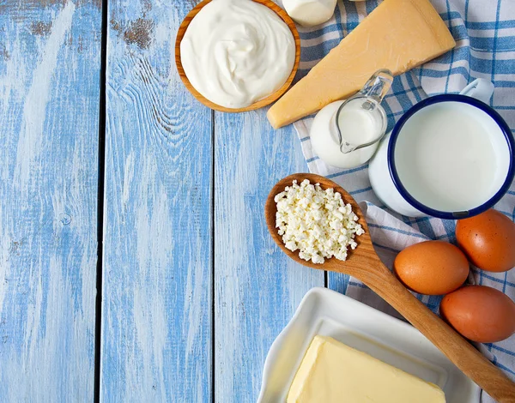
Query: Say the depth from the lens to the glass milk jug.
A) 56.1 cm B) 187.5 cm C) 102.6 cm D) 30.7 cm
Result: A) 56.1 cm
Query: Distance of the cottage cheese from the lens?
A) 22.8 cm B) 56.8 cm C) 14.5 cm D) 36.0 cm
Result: B) 56.8 cm
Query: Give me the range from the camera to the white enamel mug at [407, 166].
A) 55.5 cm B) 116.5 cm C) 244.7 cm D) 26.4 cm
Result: A) 55.5 cm
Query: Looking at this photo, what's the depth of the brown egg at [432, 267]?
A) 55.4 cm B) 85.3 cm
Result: A) 55.4 cm
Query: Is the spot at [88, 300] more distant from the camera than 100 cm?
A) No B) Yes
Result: A) No
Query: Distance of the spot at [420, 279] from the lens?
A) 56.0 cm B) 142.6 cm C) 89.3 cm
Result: A) 56.0 cm
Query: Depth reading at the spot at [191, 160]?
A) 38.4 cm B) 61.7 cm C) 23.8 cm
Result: B) 61.7 cm
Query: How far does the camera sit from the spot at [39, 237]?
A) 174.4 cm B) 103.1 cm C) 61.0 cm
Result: C) 61.0 cm
